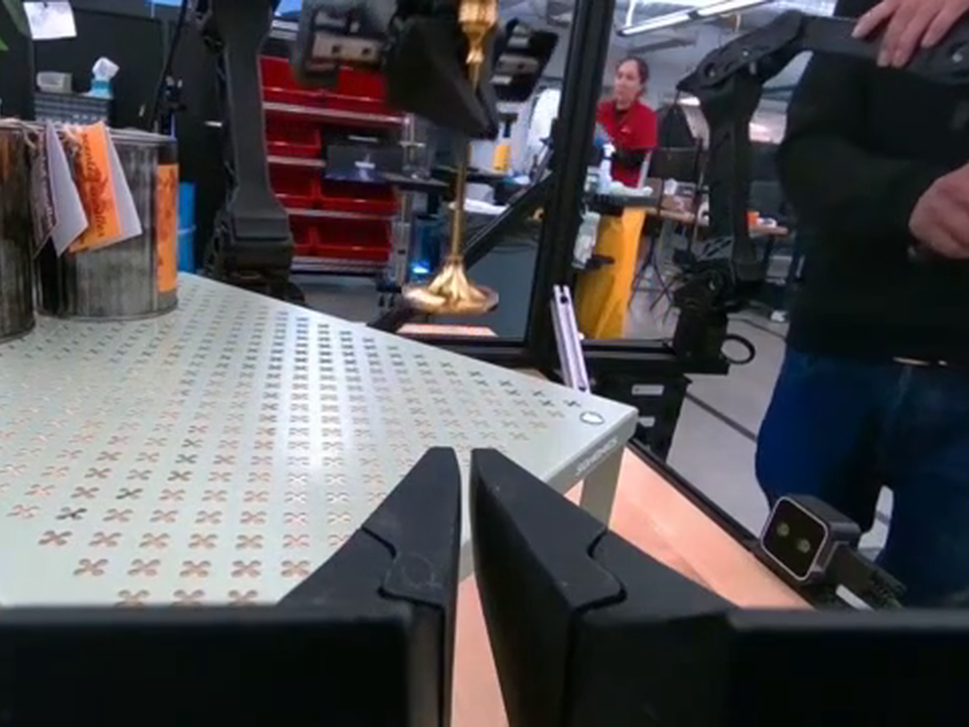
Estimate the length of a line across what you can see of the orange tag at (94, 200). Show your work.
Real size: about 5.5 cm
Opposite edges: (94, 124), (94, 247)
Size in pixels = 247 - 124 = 123 px
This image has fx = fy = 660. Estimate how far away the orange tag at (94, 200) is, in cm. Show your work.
Depth = focal length * real size / size in pixels = 660 * 5.5 / 123 = 29.5 cm
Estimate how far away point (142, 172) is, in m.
0.319
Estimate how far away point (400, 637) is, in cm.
3.6
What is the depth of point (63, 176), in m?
0.290
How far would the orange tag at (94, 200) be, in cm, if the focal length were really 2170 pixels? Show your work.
Depth = focal length * real size / size in pixels = 2170 * 5.5 / 123 = 97.0 cm
